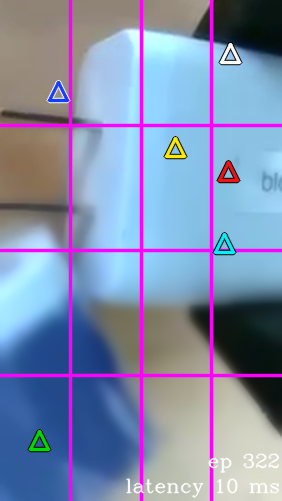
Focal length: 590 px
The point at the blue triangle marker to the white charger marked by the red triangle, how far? About 3.2 cm
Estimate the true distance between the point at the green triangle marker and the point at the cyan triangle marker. About 3.6 cm
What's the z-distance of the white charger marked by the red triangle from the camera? About 8.3 cm
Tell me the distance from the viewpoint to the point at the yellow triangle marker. About 8.0 cm
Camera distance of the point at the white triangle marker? About 8.3 cm
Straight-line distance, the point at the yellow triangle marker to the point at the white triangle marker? About 1.6 cm
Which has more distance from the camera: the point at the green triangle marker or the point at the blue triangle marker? The point at the blue triangle marker
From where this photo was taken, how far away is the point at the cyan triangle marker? About 8.4 cm
